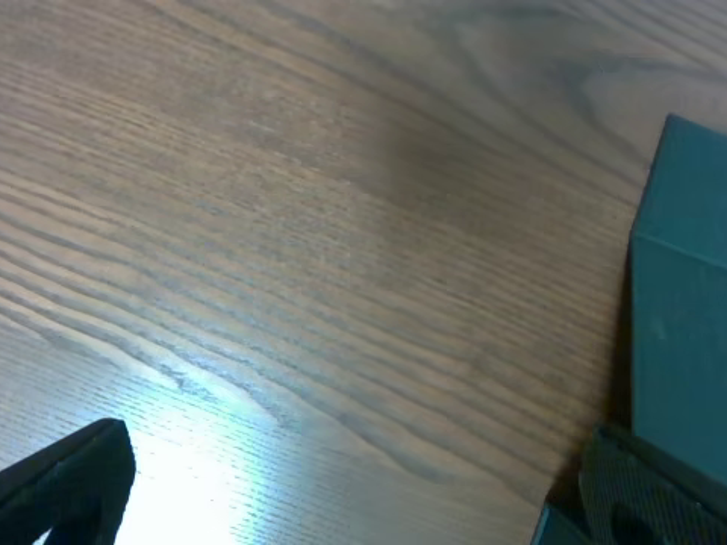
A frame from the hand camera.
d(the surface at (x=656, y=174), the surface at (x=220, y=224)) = 26.0 centimetres
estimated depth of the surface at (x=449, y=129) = 28.9 centimetres
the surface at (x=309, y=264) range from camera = 28.0 centimetres
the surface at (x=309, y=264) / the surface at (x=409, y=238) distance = 5.9 centimetres
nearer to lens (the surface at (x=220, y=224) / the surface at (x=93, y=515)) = the surface at (x=93, y=515)
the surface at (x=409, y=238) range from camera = 28.5 centimetres
